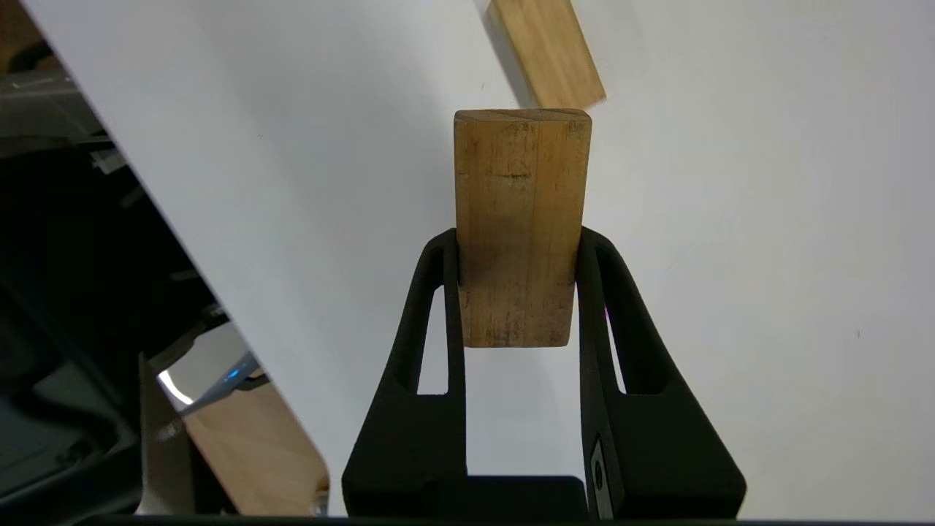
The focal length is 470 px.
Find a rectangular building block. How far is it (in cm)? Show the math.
Pixel: (521, 218)
Edges: (456, 228), (581, 228)
Size in pixels = 581 - 456 = 125 px
Physical size ~ 3.0 cm
Depth = focal length * physical size / size in pixels = 470 * 3.0 / 125 = 11.3 cm
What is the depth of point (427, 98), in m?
0.254
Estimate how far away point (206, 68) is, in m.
0.236
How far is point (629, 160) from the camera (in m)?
0.253
